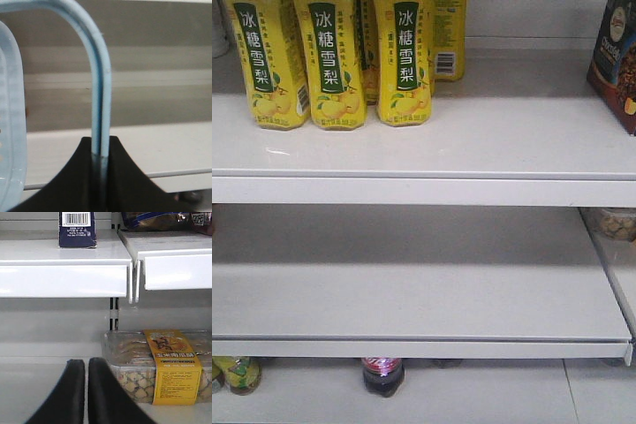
whats closer to the camera the yellow label at pixel (172, 364) or point (107, 328)
Use a full sentence. -> The nearer to the camera, of the yellow label at pixel (172, 364) and point (107, 328), is the yellow label at pixel (172, 364).
Tell me: point (185, 349) or point (53, 365), which is nearer the camera? Use a full sentence. -> Between point (185, 349) and point (53, 365), the one that comes first in depth is point (185, 349).
depth of point (153, 275)
(in inches) Use a full sentence. -> From where the picture was taken, point (153, 275) is about 10.4 in away.
Given 10 in, is point (73, 355) nearer the camera than that? True or false? -> False
In terms of depth, which comes first from the camera: point (93, 285) or point (47, 358)? Use a full sentence. -> Comparing how far point (93, 285) and point (47, 358) are from the camera, the nearer is point (93, 285).
how far is it point (153, 275) to the yellow label at pixel (172, 364)
(in inches) Use a full sentence. -> The segment joining point (153, 275) and the yellow label at pixel (172, 364) has a length of 11.4 in.
How far apart, point to point, are point (73, 355) and point (53, 365)? (in inches) Use a full sentence. -> The direct distance between point (73, 355) and point (53, 365) works out to 2.0 in.
